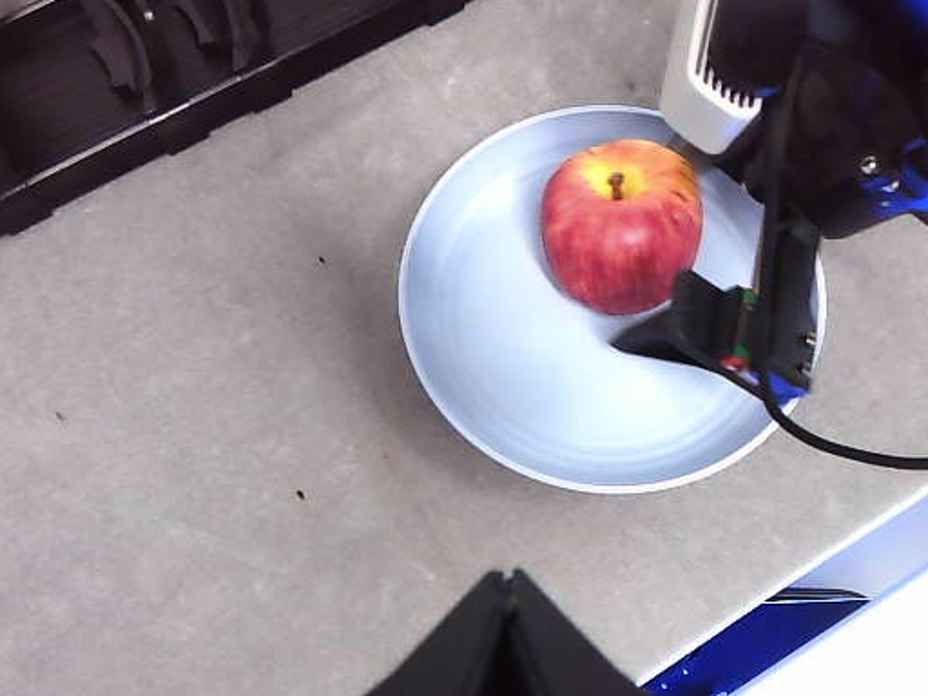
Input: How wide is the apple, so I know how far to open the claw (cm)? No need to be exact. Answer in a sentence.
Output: I'd put it at 8 cm.
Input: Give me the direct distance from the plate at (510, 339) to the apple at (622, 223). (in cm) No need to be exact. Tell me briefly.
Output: Close to 8 cm.
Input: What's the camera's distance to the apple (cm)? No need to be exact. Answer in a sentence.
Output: That's 37 cm.
